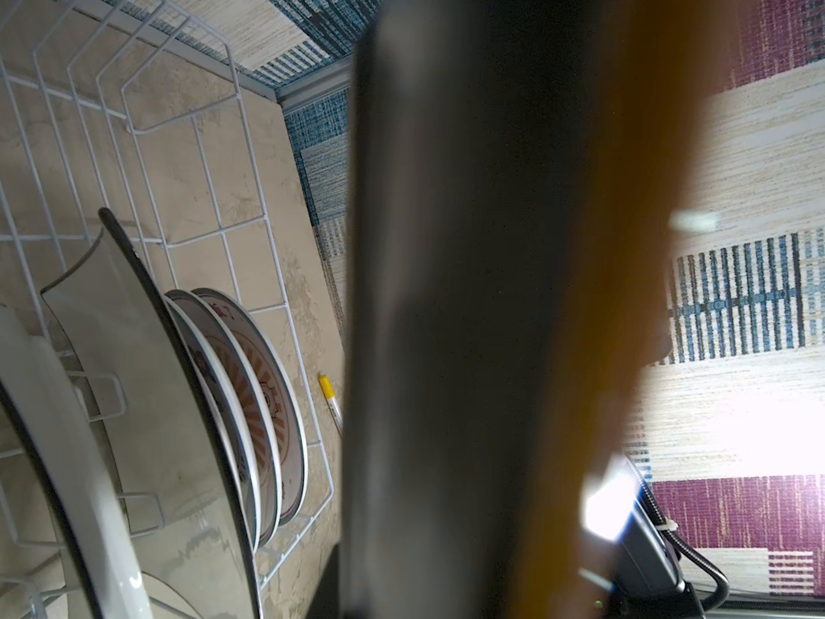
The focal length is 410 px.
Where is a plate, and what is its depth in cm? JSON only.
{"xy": [254, 342], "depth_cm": 28.7}
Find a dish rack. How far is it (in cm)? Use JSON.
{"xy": [134, 10], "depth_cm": 45.4}
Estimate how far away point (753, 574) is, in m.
0.71
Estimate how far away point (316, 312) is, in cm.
70.9
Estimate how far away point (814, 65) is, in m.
0.53
